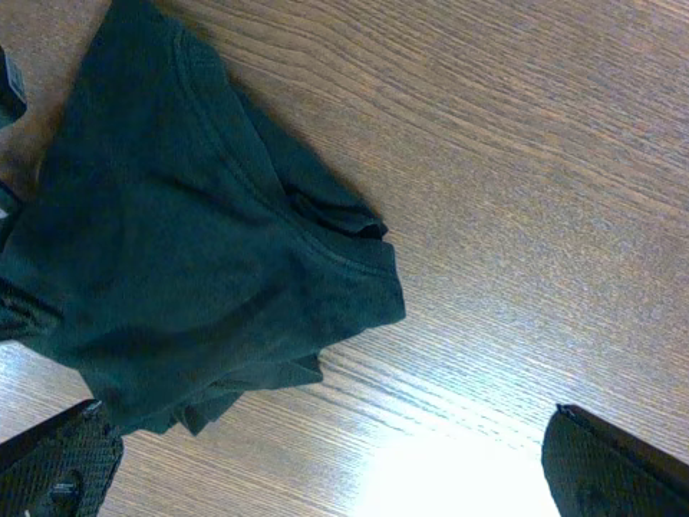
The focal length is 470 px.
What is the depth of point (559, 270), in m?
0.271
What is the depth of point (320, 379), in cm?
27.8
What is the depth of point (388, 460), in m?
0.288
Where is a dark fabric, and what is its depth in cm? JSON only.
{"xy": [205, 253], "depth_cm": 25.9}
